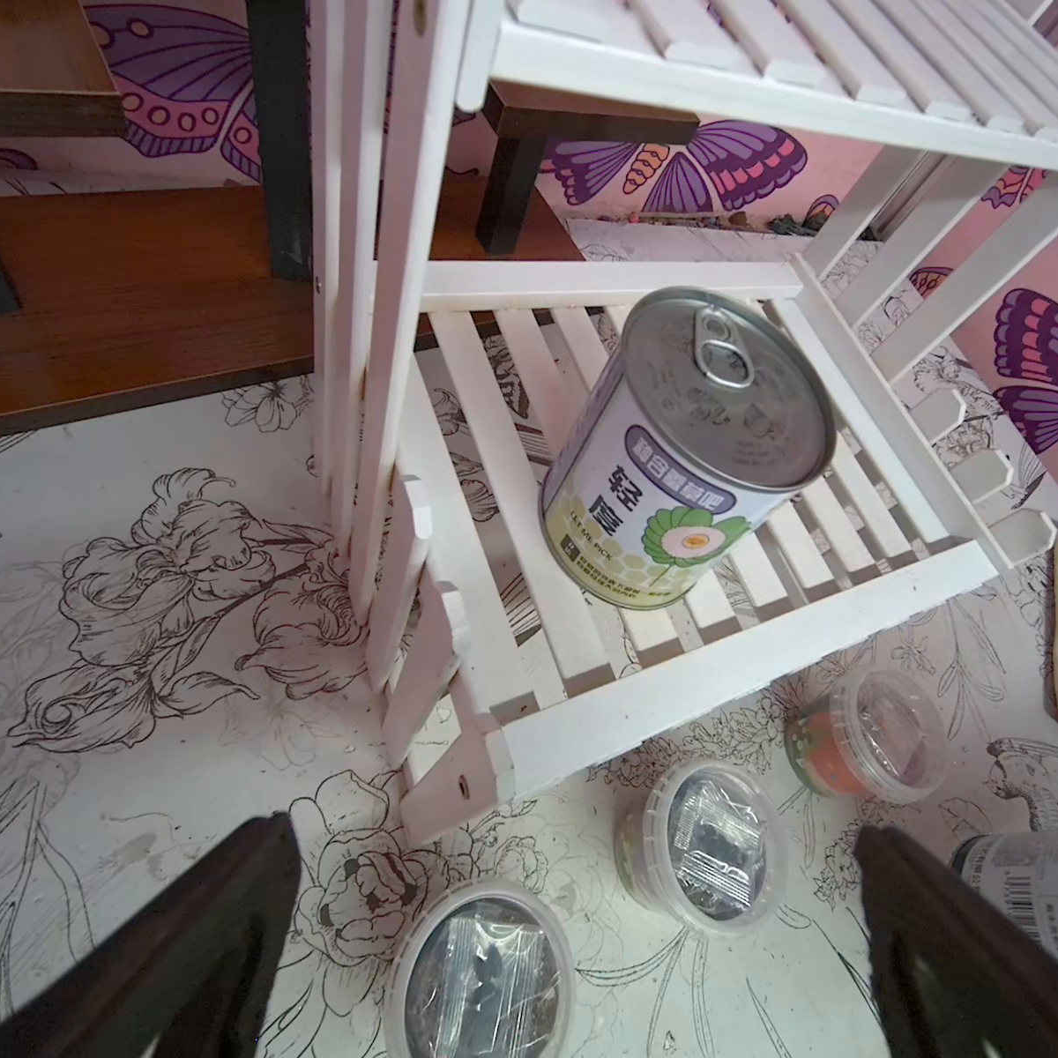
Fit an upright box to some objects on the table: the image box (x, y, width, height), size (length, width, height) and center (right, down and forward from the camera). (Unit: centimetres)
1. clear plastic container: [615, 760, 172, 176]; [7.0, 6.3, 6.6]; [7.6, 14.5, 28.8] cm

